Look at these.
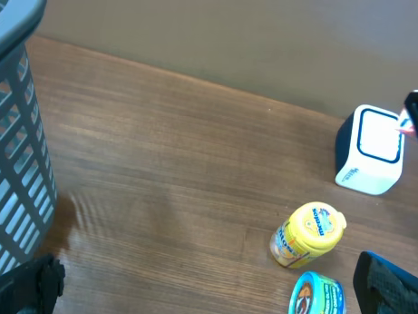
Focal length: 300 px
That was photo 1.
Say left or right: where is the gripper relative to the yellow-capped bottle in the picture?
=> left
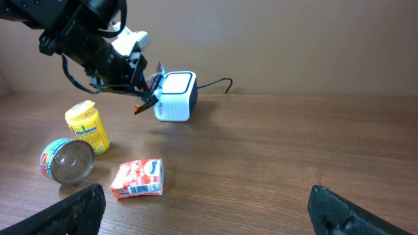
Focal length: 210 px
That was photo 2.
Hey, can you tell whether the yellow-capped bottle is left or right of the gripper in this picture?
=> left
